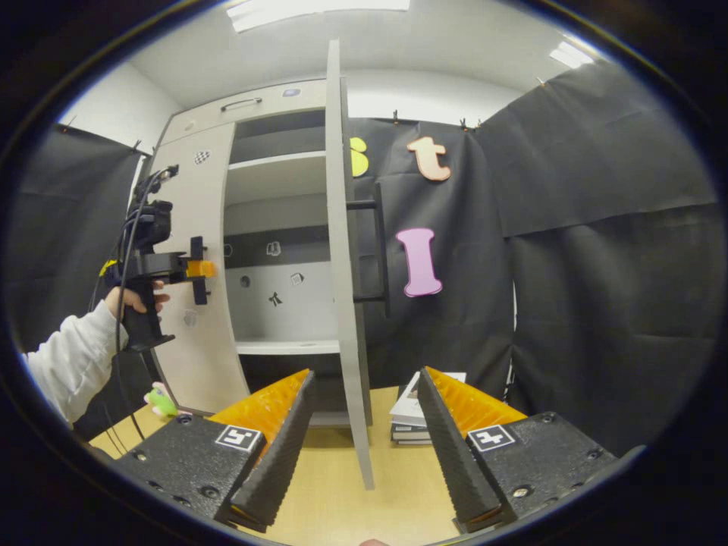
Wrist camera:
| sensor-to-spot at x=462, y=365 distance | 102.2 centimeters |
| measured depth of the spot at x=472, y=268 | 100.5 centimeters |
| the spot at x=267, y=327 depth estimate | 73.4 centimeters |
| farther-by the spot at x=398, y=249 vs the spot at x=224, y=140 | 57.2 centimeters |
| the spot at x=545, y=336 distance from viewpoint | 80.8 centimeters |
